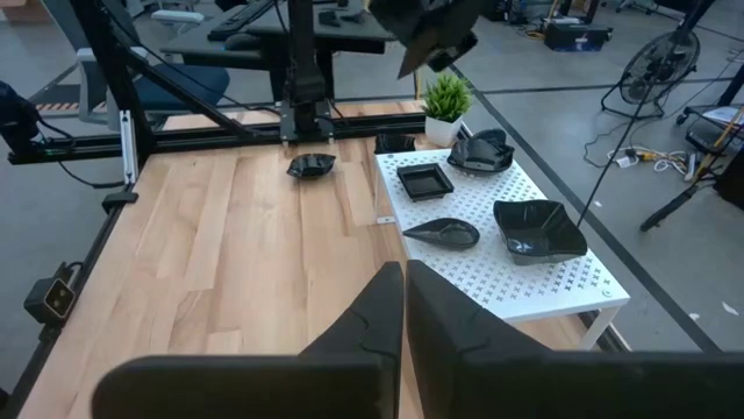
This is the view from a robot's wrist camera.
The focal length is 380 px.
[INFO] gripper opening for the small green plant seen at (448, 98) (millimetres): 100
